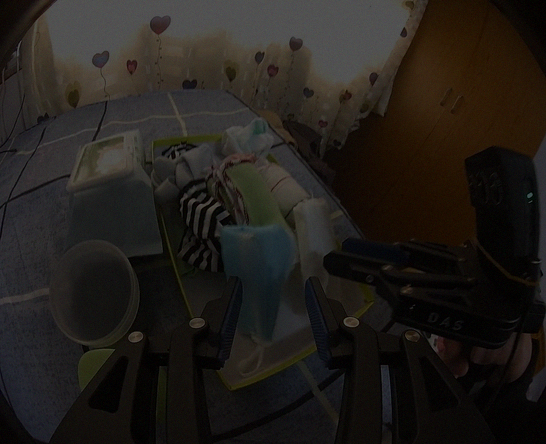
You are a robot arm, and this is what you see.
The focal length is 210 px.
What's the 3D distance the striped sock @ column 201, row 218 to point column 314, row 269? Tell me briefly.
It's about 10 cm.
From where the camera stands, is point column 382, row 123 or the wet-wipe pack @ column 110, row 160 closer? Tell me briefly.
The wet-wipe pack @ column 110, row 160 is in front.
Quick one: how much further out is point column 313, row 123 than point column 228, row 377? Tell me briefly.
Estimated 71 cm.
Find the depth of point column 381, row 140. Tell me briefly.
Point column 381, row 140 sits about 78 cm away.
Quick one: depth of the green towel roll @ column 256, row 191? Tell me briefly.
19 cm, roughly.
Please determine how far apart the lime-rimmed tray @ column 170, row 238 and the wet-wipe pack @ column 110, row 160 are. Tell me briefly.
Around 9 cm, point to point.
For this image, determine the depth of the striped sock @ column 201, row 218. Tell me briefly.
About 15 cm from the camera.
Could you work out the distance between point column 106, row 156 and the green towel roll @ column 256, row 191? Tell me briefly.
I'd say 15 cm.
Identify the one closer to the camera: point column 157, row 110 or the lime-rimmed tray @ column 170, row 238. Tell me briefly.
Closer: the lime-rimmed tray @ column 170, row 238
